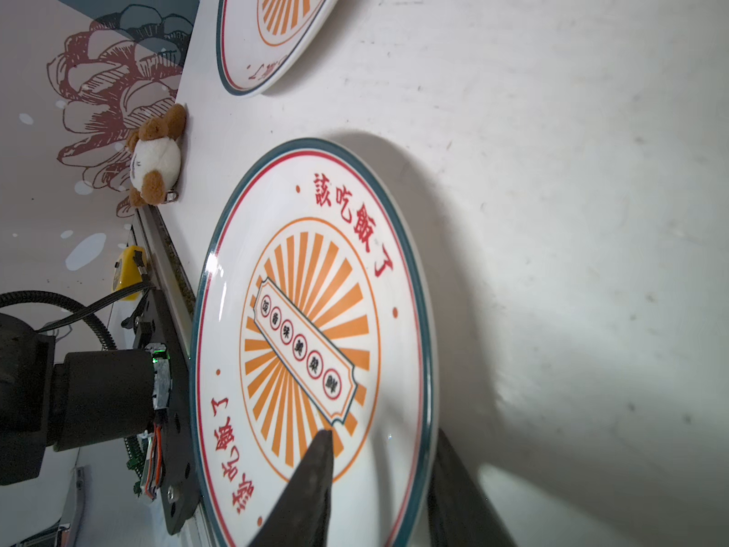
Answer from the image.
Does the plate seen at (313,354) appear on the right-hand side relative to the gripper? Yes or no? No.
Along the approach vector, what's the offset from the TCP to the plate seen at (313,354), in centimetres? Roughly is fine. 4 centimetres.
